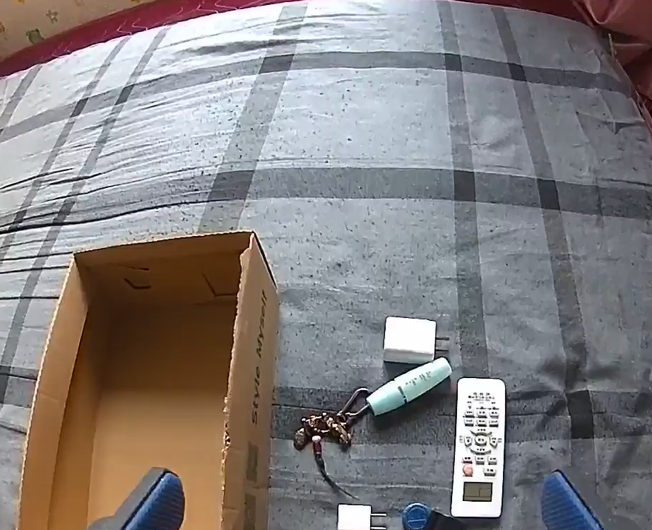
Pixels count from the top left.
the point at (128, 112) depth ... 0.730m
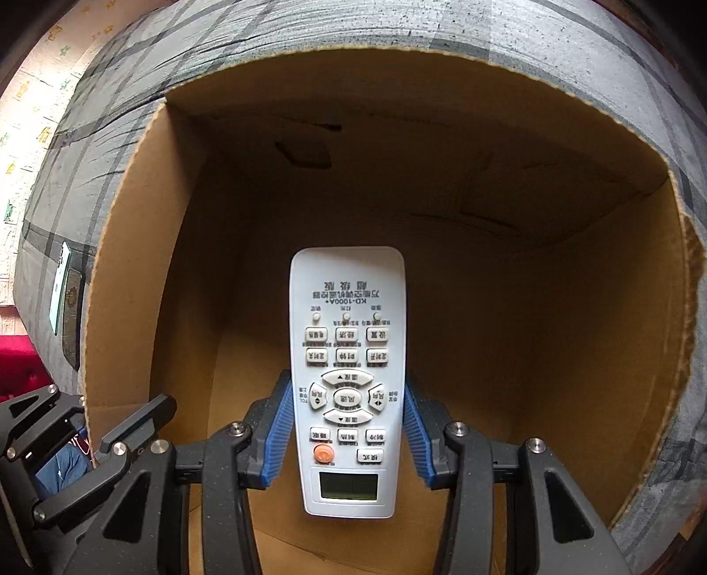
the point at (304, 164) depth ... 0.132m
